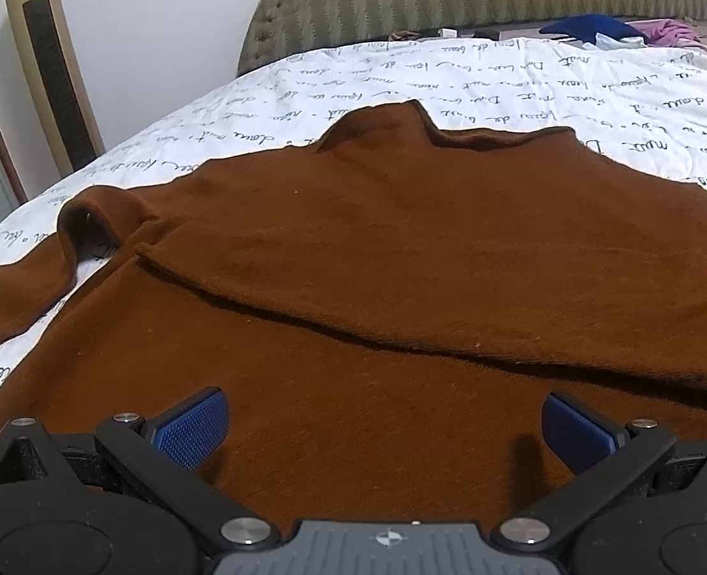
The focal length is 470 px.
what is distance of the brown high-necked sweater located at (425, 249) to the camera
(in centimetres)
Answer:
26.1 cm.
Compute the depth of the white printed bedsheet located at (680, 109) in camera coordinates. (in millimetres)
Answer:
407 mm.
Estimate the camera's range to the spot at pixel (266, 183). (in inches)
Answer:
14.9 in.
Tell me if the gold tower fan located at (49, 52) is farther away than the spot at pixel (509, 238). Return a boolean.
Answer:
True
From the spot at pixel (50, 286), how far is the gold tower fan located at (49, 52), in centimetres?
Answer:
87.1 cm.
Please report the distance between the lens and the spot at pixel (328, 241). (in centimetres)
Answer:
28.3 cm.
